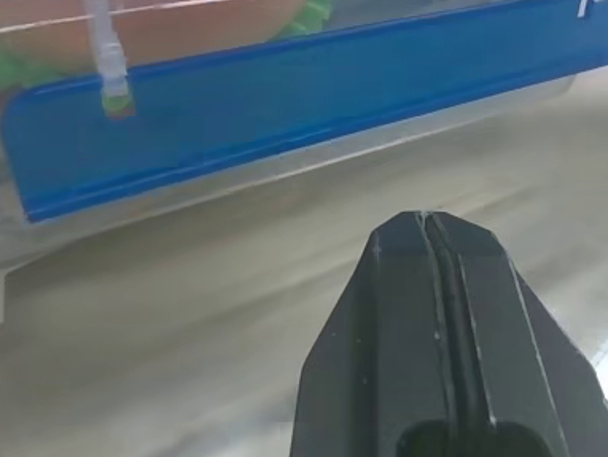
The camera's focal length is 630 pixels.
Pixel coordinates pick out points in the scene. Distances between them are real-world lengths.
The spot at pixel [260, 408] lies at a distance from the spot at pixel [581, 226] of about 12.0 centimeters.
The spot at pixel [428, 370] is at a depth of 6.2 centimeters.
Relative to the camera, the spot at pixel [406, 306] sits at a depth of 6.9 centimeters.
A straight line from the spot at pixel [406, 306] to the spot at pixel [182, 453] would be 9.7 centimeters long.
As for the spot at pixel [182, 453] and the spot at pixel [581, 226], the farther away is the spot at pixel [581, 226].
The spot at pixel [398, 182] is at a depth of 21.4 centimeters.
